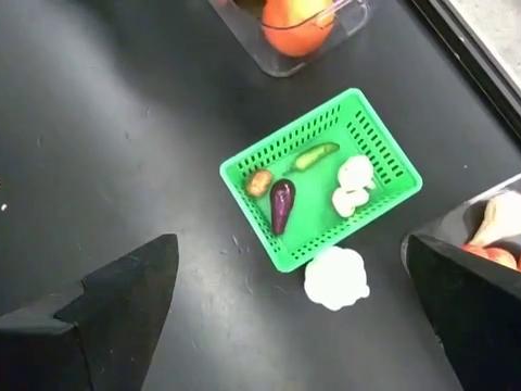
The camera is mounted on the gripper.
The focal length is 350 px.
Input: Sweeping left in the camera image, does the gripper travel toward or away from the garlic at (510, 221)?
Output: away from
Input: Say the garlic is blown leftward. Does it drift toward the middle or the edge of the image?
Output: the middle
